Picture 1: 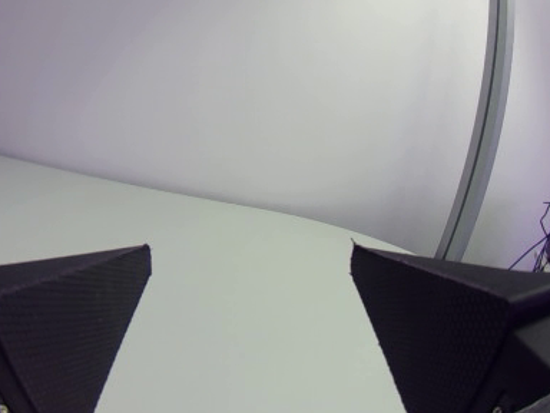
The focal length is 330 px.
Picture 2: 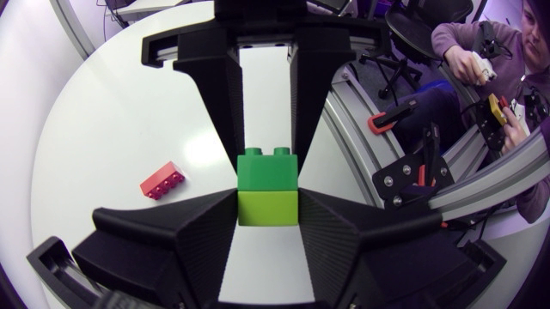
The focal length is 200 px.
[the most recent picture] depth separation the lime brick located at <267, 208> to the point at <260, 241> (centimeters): 13.2
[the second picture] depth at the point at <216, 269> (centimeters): 6.1
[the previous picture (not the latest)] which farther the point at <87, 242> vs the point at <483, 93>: point at <483, 93>
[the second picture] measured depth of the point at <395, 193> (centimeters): 20.6
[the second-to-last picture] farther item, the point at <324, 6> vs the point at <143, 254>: point at <324, 6>
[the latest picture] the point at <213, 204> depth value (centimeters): 6.8
